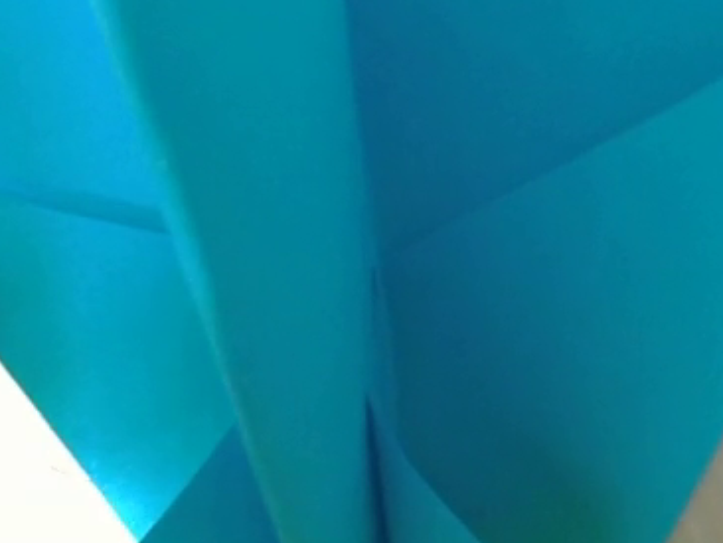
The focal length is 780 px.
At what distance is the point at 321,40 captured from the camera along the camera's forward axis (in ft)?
0.213

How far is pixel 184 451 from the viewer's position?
0.090m

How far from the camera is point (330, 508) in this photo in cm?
6.6

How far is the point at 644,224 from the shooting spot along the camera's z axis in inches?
2.51

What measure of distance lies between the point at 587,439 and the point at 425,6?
42 millimetres

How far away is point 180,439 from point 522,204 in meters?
0.048

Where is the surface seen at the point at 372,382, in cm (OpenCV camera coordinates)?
(0.1, 1.1, 7.5)

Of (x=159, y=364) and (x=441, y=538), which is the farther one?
(x=159, y=364)

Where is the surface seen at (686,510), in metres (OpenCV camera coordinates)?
(0.030, 0.022, 0.071)

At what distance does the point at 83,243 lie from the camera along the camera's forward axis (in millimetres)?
84

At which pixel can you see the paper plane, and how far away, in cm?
[360, 224], 7.3 cm

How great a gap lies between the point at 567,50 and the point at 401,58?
14 mm

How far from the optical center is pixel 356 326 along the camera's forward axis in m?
0.071

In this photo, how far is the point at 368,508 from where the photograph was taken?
7.3 centimetres

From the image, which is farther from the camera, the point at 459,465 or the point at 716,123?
the point at 459,465

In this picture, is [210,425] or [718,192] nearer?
[718,192]

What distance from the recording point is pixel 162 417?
0.293ft

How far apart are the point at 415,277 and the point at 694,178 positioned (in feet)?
0.086
